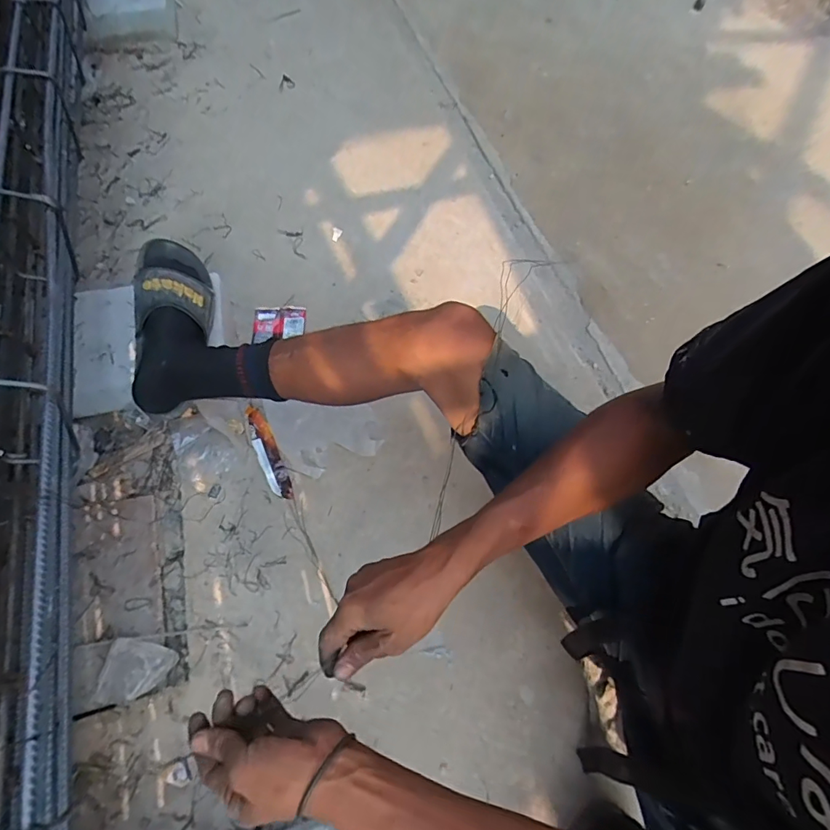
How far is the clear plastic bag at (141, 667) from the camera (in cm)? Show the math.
Edges: (93, 699), (178, 654)
Real size ≈ 12.1 cm
Size in the image = √((178 − 93)² + (699 − 654)²) = 96 px
Focal length ≈ 480 px
Depth = focal length × real size / size in the image = 480 × 12.1 / 96 = 60.5 cm
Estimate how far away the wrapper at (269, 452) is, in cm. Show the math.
Edges: (248, 405), (287, 499)
Real size ≈ 15.9 cm
Size in the image = √((287 − 248)² + (499 − 405)²) = 102 px
Depth = focal length × real size / size in the image = 480 × 15.9 / 102 = 74.8 cm
